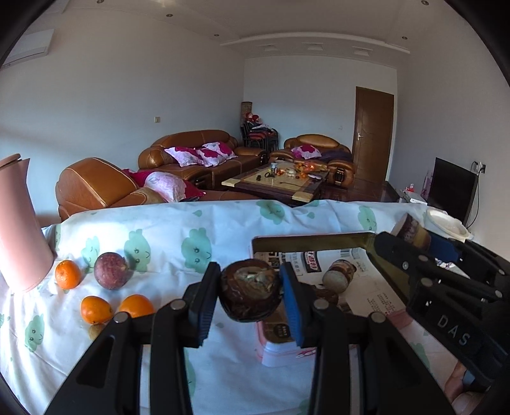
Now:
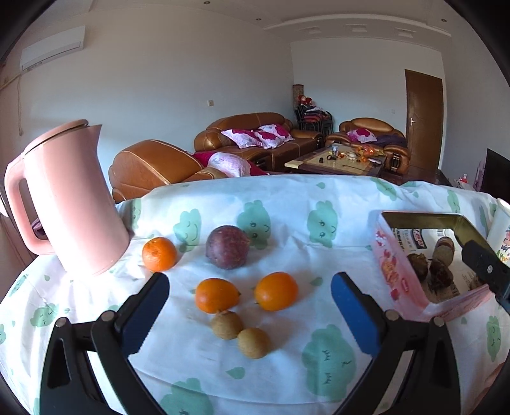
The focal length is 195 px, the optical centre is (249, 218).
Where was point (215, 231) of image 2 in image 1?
[99, 257]
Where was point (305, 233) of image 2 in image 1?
[181, 259]
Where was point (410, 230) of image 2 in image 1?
[301, 253]
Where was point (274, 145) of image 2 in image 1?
[215, 163]
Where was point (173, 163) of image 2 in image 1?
[110, 183]
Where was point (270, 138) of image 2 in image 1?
[212, 156]
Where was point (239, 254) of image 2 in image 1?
[114, 278]
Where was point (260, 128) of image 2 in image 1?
[204, 145]
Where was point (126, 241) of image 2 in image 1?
[51, 262]
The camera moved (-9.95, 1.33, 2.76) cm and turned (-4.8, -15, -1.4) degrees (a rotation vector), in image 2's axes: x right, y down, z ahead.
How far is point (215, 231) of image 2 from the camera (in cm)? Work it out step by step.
In image 1: (99, 257)
Lens distortion: too large to triangulate
Depth by eye ~ 21.1 cm
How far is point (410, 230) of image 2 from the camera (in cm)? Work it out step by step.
In image 1: (301, 253)
Lens distortion: too large to triangulate
Depth by eye ~ 21.6 cm
